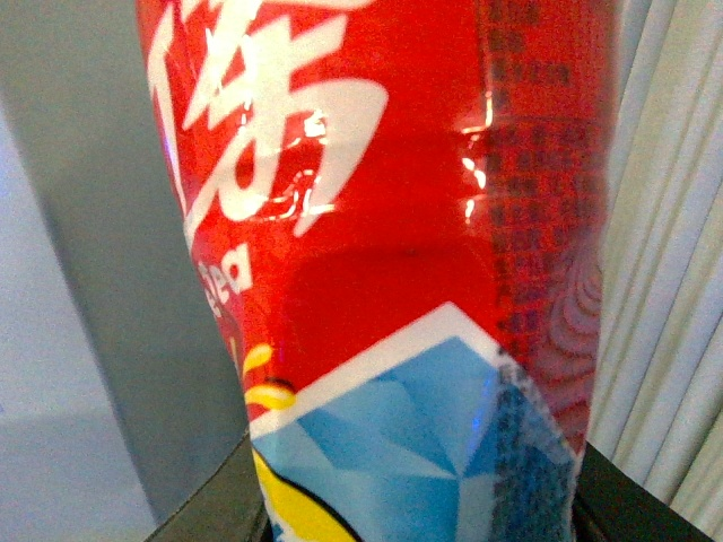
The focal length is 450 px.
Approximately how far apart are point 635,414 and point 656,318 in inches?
4.71

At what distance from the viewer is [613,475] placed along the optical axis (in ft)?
0.226

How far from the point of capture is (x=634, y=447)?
50.2cm

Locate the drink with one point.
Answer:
[384, 226]

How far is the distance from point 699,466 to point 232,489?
1.744 ft

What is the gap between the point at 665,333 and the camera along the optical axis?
444 mm

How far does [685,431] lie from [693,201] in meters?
0.225

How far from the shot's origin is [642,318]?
1.543ft

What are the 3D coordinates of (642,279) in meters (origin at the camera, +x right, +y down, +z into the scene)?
(0.291, 0.003, 0.464)

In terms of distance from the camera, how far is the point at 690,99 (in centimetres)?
39.2

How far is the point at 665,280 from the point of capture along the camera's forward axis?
1.432ft

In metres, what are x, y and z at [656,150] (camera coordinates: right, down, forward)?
(0.283, -0.121, 0.428)

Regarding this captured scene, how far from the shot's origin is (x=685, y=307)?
1.381 ft

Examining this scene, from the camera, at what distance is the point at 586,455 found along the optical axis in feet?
0.238
